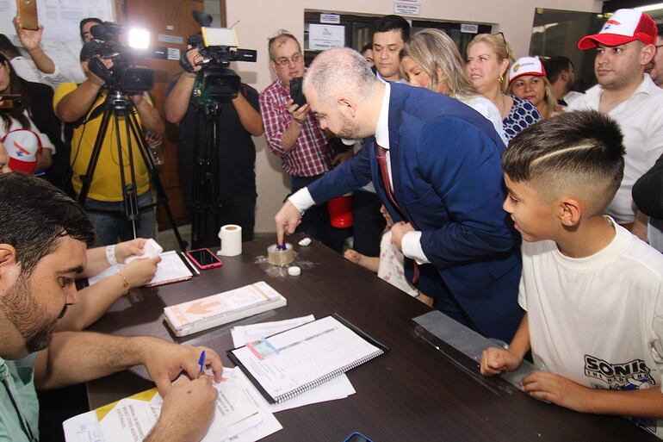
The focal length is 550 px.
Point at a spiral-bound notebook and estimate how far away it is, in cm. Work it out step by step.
Location: (305, 356)
Opposite edges: (244, 371), (386, 345)
Size in the image = sqrt((386 - 244)^2 + (371 - 345)^2) = 144 px
True size: about 33.9 cm
Depth = focal length * true size / size in the image = 550 * 33.9 / 144 = 129.5 cm
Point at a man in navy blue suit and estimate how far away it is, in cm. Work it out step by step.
Location: (423, 188)
Opposite edges: (325, 53), (518, 322)
Size in the image = sqrt((518 - 325)^2 + (322 - 53)^2) = 331 px
True size: about 94.0 cm
Depth = focal length * true size / size in the image = 550 * 94.0 / 331 = 156.2 cm
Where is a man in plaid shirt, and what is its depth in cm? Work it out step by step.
Location: (298, 135)
Opposite edges: (272, 37), (327, 245)
Size in the image = sqrt((327 - 272)^2 + (245 - 37)^2) = 215 px
True size: about 103.1 cm
Depth = focal length * true size / size in the image = 550 * 103.1 / 215 = 263.7 cm
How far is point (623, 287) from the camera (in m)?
1.229
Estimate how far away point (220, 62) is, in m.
2.244
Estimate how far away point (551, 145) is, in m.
1.271
